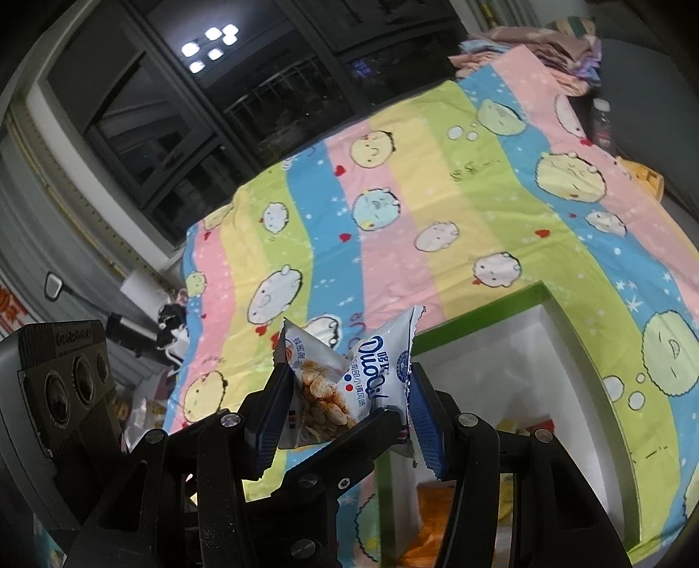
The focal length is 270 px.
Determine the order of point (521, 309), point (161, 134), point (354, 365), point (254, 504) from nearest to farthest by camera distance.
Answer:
point (254, 504), point (354, 365), point (521, 309), point (161, 134)

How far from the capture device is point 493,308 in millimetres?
241

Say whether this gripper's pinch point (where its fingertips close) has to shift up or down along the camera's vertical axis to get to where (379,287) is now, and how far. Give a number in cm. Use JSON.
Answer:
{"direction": "up", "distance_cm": 5.6}

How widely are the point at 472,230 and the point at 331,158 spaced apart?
0.363m

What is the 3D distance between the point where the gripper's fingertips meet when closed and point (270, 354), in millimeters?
389

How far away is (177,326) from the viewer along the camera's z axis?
2.448ft

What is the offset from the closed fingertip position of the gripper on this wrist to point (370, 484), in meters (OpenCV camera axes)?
(0.024, 0.167, 0.115)

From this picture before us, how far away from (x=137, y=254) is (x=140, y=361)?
3.169ft

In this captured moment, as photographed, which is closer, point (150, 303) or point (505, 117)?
point (505, 117)

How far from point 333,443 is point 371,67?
134.4cm

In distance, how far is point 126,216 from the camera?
1034mm

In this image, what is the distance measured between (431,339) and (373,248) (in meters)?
0.293

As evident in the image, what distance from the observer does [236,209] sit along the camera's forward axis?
0.667 metres

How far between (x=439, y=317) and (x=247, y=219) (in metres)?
0.542

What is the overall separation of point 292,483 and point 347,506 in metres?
0.235

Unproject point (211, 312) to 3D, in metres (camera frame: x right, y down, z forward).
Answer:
(-0.382, 0.037, 0.691)

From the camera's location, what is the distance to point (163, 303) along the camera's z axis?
1.108 m

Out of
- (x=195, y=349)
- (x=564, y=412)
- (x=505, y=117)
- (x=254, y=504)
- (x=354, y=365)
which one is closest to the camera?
(x=254, y=504)

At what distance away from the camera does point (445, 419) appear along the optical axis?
7.8cm

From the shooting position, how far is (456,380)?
0.908ft

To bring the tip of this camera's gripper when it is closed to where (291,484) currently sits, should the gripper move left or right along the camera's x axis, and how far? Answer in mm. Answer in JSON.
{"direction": "left", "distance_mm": 20}

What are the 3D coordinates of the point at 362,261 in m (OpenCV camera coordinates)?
(0.030, -0.073, 0.517)

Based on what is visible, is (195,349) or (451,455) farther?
(195,349)

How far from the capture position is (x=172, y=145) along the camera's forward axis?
0.953 m

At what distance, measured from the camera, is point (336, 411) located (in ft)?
0.345

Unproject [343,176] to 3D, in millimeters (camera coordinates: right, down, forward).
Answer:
(-9, -279, 569)

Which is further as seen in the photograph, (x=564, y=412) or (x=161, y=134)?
(x=161, y=134)
